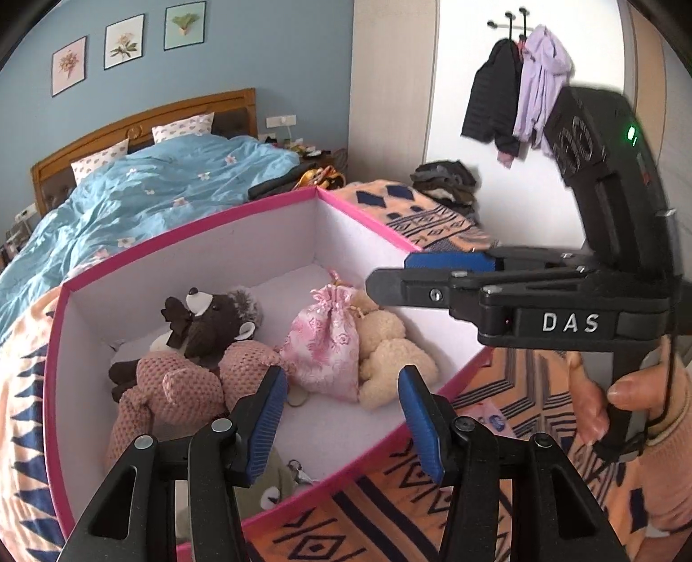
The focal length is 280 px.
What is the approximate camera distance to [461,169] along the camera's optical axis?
4.480ft

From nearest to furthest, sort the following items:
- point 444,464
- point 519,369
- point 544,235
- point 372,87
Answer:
point 444,464 → point 519,369 → point 544,235 → point 372,87

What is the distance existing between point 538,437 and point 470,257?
4.54 inches

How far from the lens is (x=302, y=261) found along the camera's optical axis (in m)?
0.341

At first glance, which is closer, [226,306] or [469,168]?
[226,306]

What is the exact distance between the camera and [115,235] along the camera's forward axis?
1.936 feet

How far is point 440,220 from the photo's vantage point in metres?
0.484

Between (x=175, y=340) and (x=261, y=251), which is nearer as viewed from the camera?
(x=175, y=340)

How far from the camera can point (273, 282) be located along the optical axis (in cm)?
32.2

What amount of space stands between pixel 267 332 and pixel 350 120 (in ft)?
7.766

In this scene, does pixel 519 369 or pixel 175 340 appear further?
pixel 519 369

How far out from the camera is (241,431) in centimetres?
7.0

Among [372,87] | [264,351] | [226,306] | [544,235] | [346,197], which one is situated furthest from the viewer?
[372,87]

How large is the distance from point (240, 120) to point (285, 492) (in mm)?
2071

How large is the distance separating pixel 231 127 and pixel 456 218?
1.766 meters

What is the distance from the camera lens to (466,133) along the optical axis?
1.337m

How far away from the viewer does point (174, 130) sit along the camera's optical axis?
4.224 ft

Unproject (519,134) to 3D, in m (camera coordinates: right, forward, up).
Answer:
(0.801, 0.973, 0.701)

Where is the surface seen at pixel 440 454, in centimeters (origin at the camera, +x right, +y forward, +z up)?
(2.7, 6.3, -4.8)

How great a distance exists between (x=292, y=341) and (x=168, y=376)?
105 millimetres

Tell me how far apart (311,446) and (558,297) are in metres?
0.191

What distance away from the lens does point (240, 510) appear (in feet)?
0.345

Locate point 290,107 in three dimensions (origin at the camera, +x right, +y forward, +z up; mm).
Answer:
(-428, 1836, 1365)
